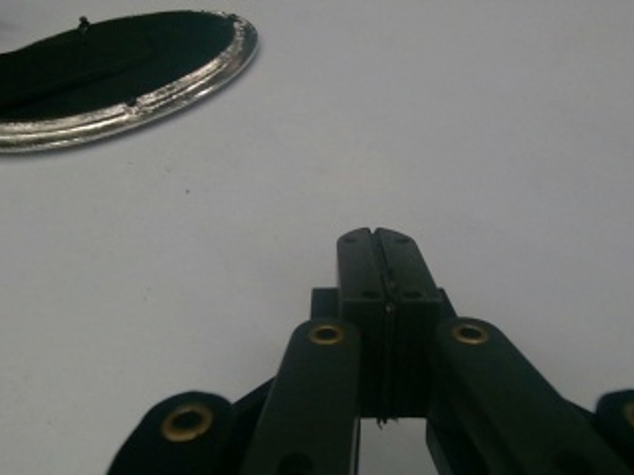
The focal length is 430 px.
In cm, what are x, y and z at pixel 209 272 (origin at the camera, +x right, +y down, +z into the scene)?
(-3.9, 1.3, 16.0)

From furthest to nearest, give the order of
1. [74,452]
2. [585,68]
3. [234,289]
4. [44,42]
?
[44,42]
[585,68]
[234,289]
[74,452]

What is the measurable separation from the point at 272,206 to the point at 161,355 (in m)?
0.071

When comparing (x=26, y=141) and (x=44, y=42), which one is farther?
(x=44, y=42)

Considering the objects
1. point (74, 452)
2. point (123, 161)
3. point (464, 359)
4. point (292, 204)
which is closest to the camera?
point (464, 359)

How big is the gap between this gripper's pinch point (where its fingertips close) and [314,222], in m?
0.063

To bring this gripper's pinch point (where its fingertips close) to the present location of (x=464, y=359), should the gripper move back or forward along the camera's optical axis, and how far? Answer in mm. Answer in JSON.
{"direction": "back", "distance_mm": 49}

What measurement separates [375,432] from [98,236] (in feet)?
0.428

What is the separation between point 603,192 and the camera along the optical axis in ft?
0.565

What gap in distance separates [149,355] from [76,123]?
136mm

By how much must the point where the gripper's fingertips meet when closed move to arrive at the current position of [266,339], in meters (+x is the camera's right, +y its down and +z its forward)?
(-0.030, 0.027, 0.029)

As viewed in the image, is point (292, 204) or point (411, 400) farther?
point (292, 204)

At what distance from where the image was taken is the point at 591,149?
189 mm

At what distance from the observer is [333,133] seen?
8.08 inches

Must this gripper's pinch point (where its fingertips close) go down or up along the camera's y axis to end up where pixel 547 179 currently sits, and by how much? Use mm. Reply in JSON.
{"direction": "up", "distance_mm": 31}

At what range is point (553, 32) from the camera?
25.5 cm

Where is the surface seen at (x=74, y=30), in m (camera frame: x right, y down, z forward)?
(-0.152, -0.130, 0.276)

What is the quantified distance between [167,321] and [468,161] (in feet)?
0.458

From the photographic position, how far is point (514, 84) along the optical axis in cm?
22.4

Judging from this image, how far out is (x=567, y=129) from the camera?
0.198 m

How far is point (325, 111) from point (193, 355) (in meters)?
0.134

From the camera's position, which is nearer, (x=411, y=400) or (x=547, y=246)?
(x=411, y=400)

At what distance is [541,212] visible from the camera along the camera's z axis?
0.168m

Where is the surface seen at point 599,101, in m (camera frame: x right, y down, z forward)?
(0.143, -0.069, 0.211)

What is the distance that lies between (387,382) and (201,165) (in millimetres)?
149

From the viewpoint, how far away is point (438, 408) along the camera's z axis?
7.1 cm

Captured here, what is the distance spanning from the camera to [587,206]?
0.168 m
